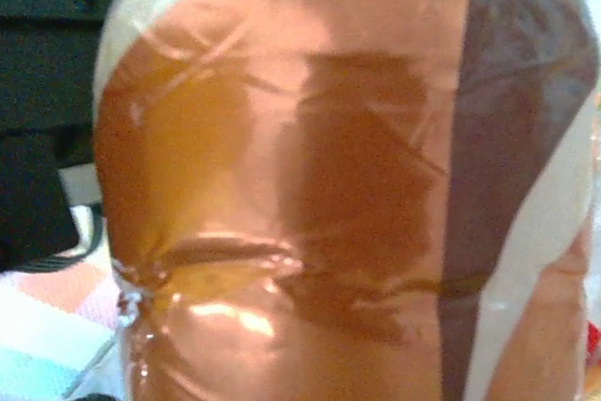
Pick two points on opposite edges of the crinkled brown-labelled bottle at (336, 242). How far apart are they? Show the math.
True size ~ 6.1 cm
Opposite edges: (110, 242), (590, 242)
Size in pixels = 590 - 110 = 480 px
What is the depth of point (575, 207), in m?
0.06
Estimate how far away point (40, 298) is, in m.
0.70
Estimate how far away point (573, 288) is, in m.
0.06
